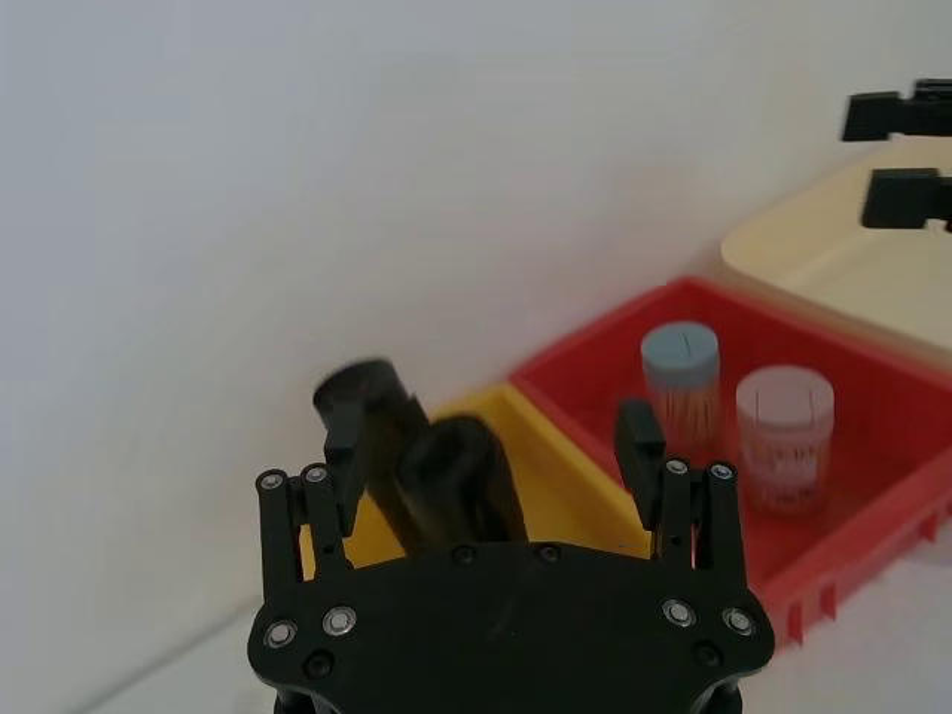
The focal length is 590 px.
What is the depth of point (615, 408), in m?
0.476
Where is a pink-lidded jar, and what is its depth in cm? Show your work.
Location: (784, 400)
Edge pixels: (785, 366), (785, 512)
Size in the image = 512 - 366 = 146 px
True size: about 8.8 cm
Distance from the camera = focal length * true size / size in the image = 590 * 8.8 / 146 = 35.6 cm
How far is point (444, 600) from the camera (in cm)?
11.2
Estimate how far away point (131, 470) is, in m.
0.323
